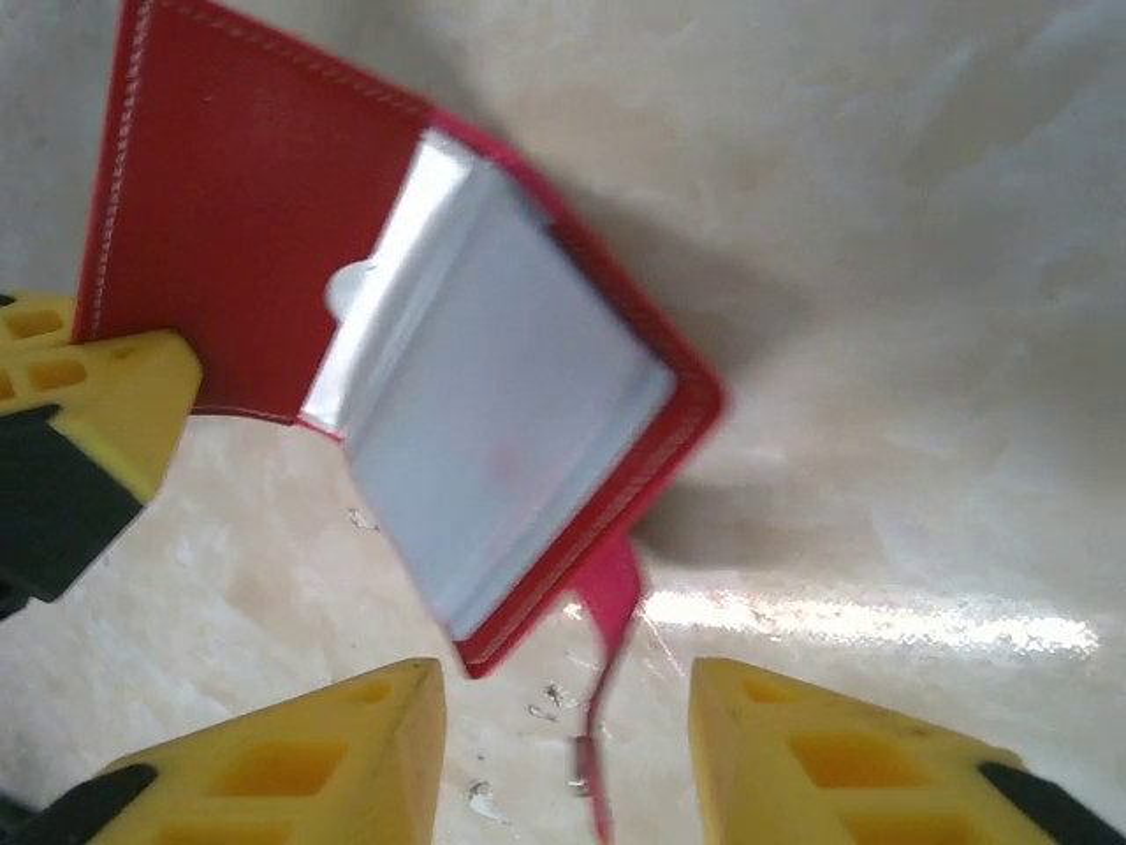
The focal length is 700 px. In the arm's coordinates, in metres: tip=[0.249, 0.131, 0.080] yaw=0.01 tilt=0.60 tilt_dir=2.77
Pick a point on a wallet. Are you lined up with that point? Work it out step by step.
Wallet: pixel (511, 396)
Spot straight below the gripper: (737, 526)
Offset right in the image ~ -0.047 m
Offset up in the image ~ 0.027 m
Image right, in the arm's axes = (cos(yaw), sin(yaw)) = (cos(0.01), sin(0.01)) = (1.000, 0.010)
Image up, in the arm's axes = (-sin(yaw), cos(yaw)) = (-0.010, 1.000)
Move = offset right * image right + offset up * image up = -0.047 * (1.000, 0.010) + 0.027 * (-0.010, 1.000) = (-0.047, 0.027) m
Goal = tip + move = (0.249, 0.131) + (-0.047, 0.027) = (0.202, 0.158) m
Distance to move = sqrt((-0.047)**2 + 0.027**2) = 0.054 m
Lined up (within 0.02 m)? 0.054 >= 0.02, so no
